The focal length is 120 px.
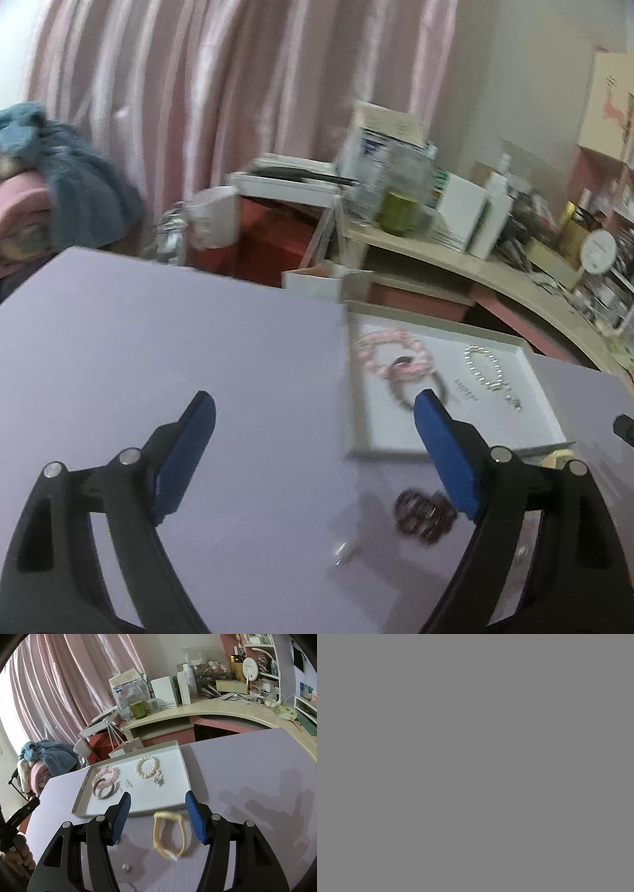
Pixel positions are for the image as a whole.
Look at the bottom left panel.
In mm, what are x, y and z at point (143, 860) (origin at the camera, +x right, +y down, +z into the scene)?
(-26, 165, 156)

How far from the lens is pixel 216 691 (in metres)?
0.610

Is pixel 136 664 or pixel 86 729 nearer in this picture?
pixel 86 729

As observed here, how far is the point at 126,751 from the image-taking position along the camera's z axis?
2.068 feet

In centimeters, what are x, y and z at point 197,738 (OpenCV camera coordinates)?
(24.2, -15.7, 72.4)

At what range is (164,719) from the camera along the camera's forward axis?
1.942ft

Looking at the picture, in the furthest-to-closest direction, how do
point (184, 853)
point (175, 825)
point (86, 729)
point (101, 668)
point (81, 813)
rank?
point (101, 668) → point (86, 729) → point (81, 813) → point (175, 825) → point (184, 853)

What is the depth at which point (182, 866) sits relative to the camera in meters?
0.134

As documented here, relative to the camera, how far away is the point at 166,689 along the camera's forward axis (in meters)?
0.576

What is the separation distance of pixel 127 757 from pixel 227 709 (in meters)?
0.512

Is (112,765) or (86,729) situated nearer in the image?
(112,765)

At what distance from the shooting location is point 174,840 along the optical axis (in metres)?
0.173

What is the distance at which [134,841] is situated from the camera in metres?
0.187

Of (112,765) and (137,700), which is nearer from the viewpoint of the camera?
(112,765)

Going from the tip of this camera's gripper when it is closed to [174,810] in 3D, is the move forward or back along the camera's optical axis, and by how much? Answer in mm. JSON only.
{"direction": "forward", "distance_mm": 84}

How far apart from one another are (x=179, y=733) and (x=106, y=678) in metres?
0.739

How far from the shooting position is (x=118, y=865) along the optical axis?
0.156 m

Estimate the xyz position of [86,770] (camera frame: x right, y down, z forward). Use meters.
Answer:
(-0.279, 0.030, 0.419)

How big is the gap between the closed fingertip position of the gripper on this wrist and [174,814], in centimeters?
6.4

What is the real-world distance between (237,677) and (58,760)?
1625 mm

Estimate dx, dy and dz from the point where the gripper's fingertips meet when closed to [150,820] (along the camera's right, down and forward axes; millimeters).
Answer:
(-15, 72, 84)

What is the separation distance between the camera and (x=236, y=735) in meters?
0.309

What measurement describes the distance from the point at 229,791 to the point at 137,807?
0.189 meters

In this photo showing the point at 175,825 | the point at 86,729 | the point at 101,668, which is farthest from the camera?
the point at 101,668

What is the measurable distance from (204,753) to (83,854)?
1.276 feet

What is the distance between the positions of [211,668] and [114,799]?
3.209ft

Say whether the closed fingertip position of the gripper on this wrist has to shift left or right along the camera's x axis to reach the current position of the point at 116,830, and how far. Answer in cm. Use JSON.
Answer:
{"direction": "left", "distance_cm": 3.1}
